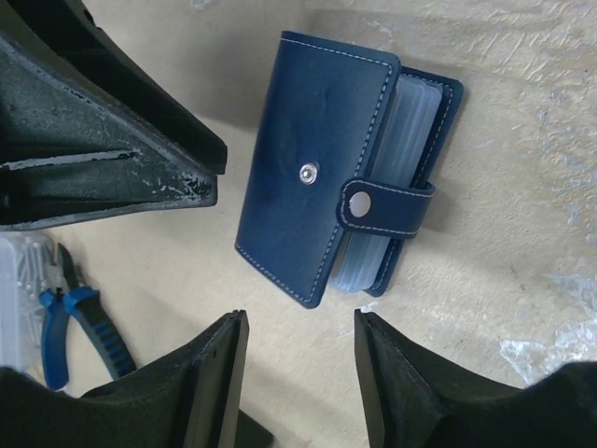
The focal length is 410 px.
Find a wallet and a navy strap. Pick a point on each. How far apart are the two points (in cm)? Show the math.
Wallet: at (360, 112), depth: about 14.9 cm
Navy strap: at (393, 218), depth: about 15.9 cm
Gap in the image plane: about 4.1 cm
Depth gap = 15.9 - 14.9 = 1.0 cm
Straight-line distance = sqrt(gap in the image plane^2 + depth gap^2) = sqrt(4.1^2 + 1.0^2) = 4.2 cm
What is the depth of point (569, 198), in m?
0.156
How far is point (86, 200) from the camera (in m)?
0.153
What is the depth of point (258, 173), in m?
0.187
